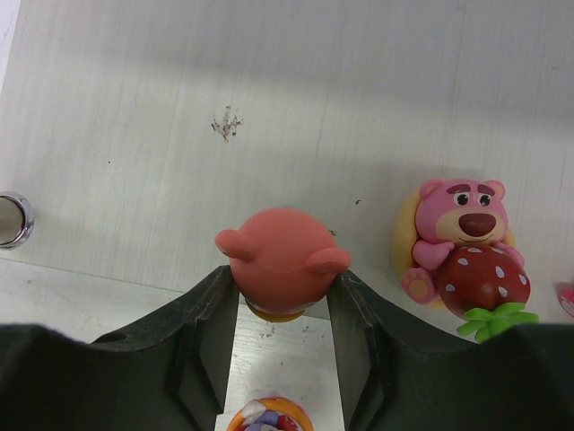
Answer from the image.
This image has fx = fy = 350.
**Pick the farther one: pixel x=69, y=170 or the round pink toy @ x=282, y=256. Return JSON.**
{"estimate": "pixel x=69, y=170"}

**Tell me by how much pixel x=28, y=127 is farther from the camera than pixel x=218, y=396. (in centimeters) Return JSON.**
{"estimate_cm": 8.3}

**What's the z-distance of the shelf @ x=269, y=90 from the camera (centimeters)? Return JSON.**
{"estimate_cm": 18.5}

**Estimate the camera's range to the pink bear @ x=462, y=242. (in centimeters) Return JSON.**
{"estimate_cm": 14.0}

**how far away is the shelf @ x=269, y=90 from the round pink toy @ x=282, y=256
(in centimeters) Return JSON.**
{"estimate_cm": 10.3}

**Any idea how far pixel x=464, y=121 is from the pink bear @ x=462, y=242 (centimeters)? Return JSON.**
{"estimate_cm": 7.3}

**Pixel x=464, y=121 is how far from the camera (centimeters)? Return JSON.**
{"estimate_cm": 17.9}

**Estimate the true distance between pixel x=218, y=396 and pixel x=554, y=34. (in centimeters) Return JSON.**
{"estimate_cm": 22.8}

